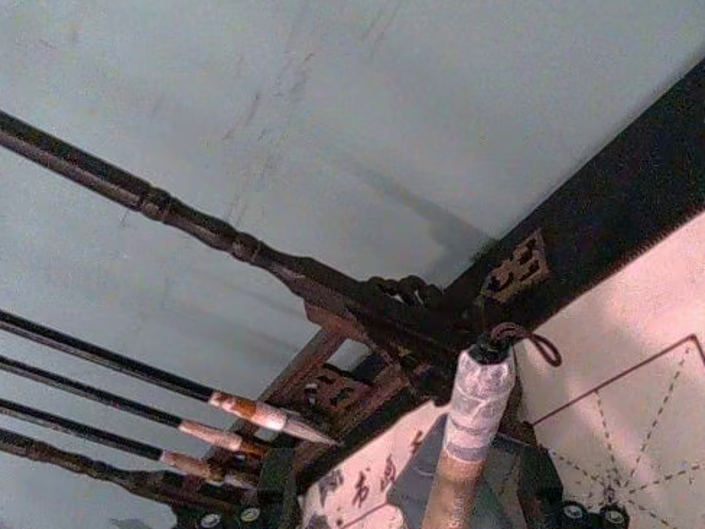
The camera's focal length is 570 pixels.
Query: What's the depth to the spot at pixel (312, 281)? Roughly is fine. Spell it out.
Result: two hundred fifty-nine millimetres
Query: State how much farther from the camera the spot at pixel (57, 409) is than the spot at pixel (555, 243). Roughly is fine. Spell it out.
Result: two hundred seventy-nine millimetres
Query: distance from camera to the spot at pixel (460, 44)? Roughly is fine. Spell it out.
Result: three hundred one millimetres
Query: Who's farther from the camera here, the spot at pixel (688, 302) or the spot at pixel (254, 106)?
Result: the spot at pixel (254, 106)
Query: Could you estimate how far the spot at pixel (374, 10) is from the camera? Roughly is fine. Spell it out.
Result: two hundred ninety-two millimetres
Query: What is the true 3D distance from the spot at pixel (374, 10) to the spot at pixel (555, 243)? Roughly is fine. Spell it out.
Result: one hundred sixty-three millimetres
